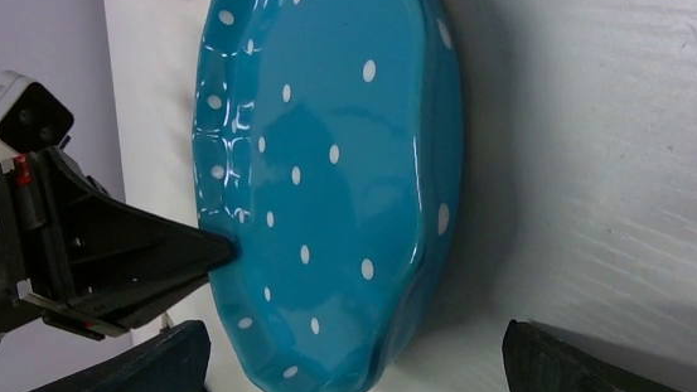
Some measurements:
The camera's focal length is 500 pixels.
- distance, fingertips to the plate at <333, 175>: 70 millimetres.
